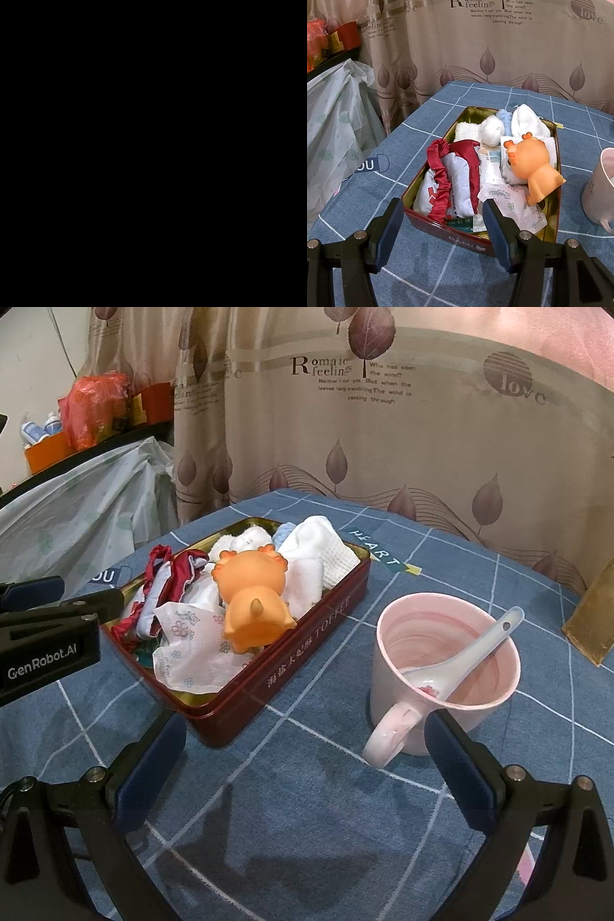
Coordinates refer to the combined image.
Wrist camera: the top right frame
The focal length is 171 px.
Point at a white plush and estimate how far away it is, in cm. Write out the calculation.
Position in the image: (492, 130)
Endpoints: (479, 131), (504, 131)
Apparent span = 504 − 479 = 25 px
True span ≈ 3.7 cm
Distance = focal length × true span / apparent span = 171 × 3.7 / 25 = 25.3 cm
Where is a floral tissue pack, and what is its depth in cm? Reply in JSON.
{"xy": [512, 208], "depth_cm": 16.1}
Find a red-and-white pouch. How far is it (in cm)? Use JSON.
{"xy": [454, 183], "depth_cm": 18.5}
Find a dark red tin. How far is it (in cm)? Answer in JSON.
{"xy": [468, 237], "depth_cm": 14.9}
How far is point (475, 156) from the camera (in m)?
0.197
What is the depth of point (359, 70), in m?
0.610
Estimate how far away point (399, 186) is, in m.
0.261
